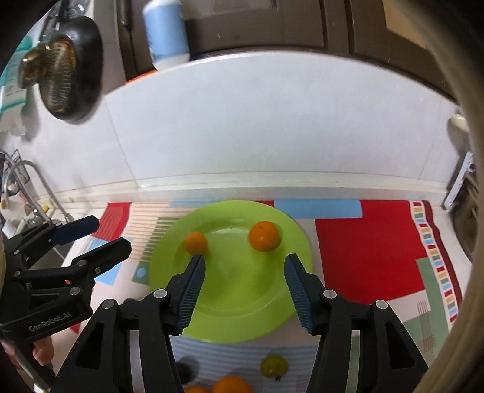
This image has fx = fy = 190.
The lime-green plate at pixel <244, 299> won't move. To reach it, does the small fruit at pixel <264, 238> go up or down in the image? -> down
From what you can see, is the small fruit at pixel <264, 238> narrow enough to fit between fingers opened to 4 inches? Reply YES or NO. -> YES
